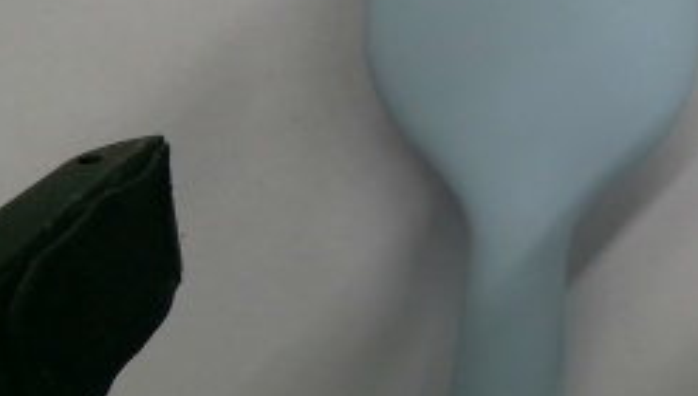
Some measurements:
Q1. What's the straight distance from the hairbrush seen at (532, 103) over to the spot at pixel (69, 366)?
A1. 9.0 centimetres.

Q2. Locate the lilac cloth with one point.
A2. Not in view.

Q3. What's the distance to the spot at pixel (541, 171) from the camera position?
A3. 12.1 centimetres.

